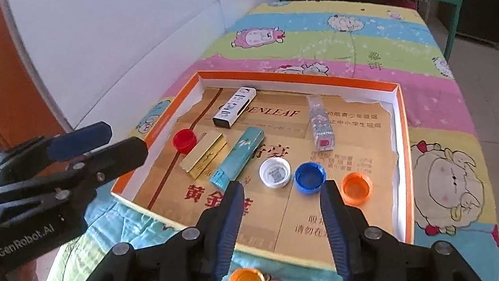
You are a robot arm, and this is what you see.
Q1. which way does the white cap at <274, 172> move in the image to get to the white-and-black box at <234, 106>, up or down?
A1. Up.

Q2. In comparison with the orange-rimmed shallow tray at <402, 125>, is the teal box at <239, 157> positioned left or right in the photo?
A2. Left.

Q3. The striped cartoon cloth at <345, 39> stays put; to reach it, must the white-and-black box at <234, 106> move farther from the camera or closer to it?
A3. Farther.

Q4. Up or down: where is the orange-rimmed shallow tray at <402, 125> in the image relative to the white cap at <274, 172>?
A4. Up.

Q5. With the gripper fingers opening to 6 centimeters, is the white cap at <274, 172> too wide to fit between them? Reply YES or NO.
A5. NO.

